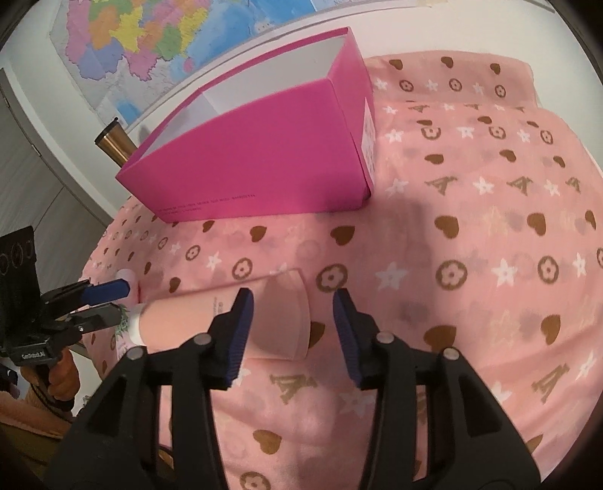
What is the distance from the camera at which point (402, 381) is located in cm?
5.5

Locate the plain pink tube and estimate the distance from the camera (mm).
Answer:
(279, 320), 147 mm

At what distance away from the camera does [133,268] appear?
0.280 metres

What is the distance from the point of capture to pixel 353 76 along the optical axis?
0.145 metres

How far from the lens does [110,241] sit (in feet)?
1.280

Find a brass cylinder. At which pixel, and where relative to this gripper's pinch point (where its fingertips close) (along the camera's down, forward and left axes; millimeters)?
[113,144], offset (-264, 276, 440)

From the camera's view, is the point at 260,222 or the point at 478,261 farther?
the point at 260,222

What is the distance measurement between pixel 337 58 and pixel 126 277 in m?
0.301

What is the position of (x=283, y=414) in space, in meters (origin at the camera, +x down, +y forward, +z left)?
(0.101, 0.105, 0.005)

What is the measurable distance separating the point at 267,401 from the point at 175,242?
0.220 meters

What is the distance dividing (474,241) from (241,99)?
15.70 inches

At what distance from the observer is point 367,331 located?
0.269ft

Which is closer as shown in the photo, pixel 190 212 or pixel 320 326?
pixel 320 326

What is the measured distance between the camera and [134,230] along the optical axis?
35.7 centimetres

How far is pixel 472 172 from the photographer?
0.146 metres

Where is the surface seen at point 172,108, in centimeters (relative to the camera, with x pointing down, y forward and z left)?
(-31.5, 44.3, 29.2)

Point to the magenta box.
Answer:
[264,158]

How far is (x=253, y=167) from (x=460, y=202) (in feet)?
0.516

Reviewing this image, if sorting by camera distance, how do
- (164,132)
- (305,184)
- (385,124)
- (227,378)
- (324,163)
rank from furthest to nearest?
(164,132), (385,124), (305,184), (324,163), (227,378)

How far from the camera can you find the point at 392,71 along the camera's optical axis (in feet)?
0.799

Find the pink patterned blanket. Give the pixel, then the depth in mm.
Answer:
[471,245], 119 mm
